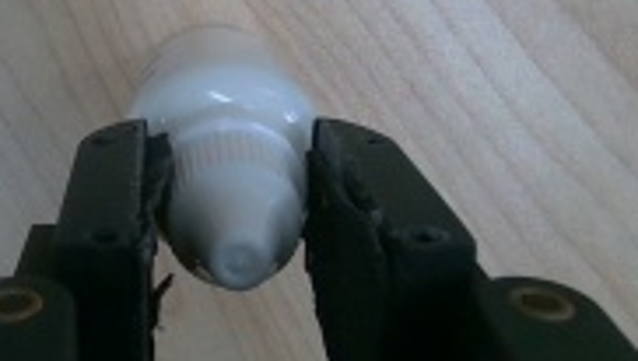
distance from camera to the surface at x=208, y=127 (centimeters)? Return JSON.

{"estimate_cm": 10.7}

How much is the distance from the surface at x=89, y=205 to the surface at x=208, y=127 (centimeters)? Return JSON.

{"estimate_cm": 2.9}

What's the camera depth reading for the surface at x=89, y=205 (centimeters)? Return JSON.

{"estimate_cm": 8.1}

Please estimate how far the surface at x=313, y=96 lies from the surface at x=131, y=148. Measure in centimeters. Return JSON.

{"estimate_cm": 6.7}

